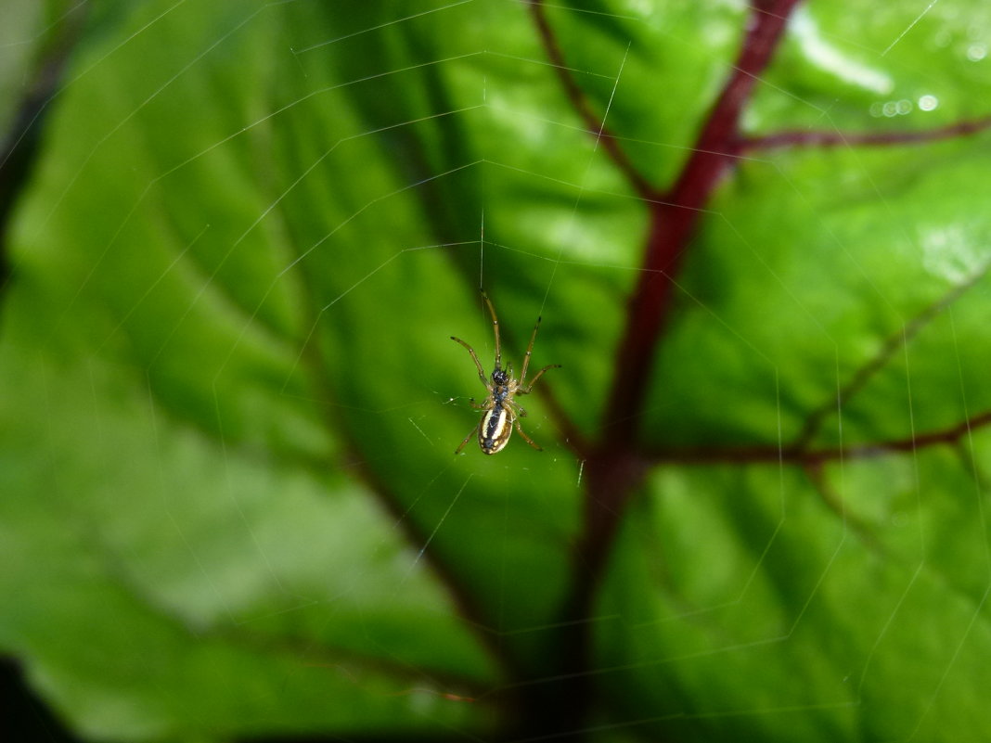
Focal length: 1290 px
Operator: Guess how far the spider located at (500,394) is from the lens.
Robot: 10.1 cm
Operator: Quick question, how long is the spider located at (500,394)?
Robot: 1.2 cm
